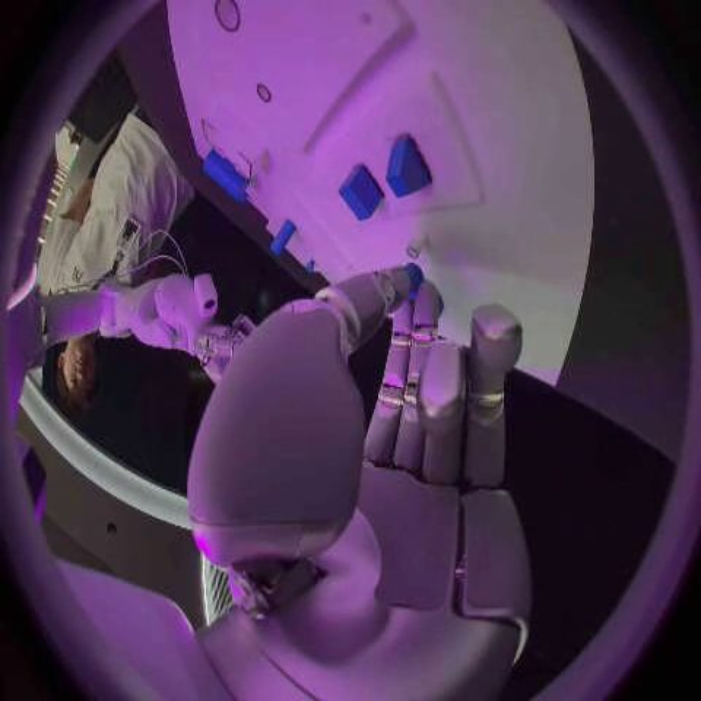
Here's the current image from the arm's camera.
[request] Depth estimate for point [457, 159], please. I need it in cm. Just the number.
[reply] 6.1
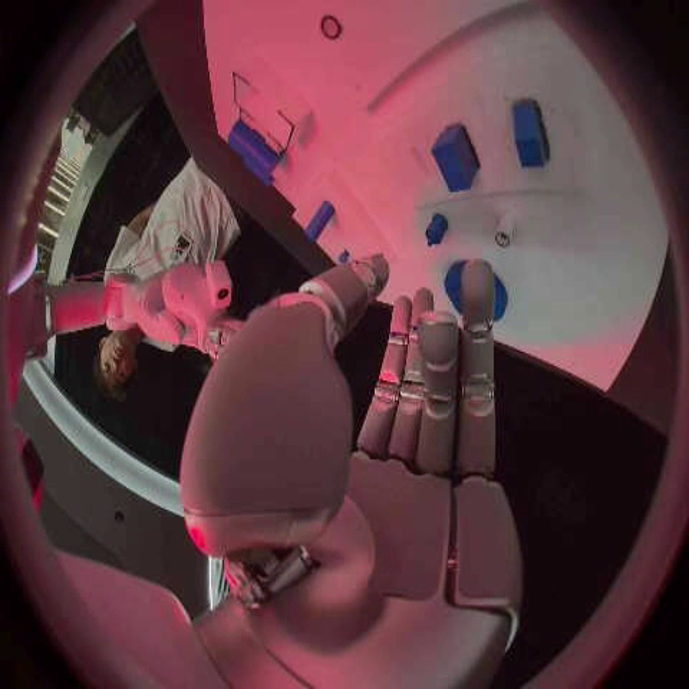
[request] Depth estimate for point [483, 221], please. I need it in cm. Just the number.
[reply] 9.7
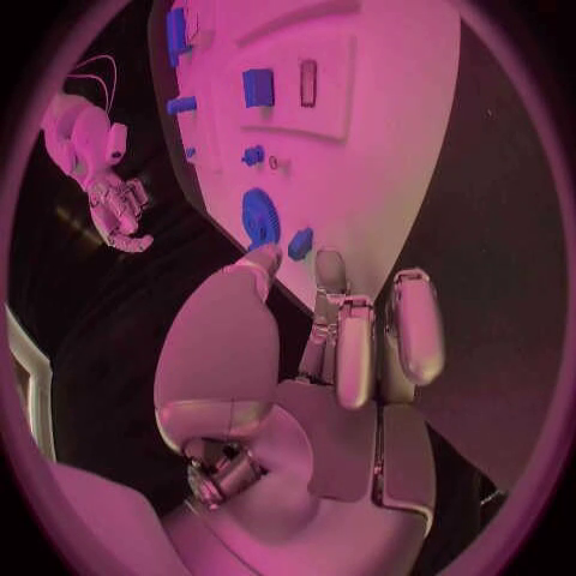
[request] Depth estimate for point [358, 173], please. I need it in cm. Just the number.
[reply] 8.6
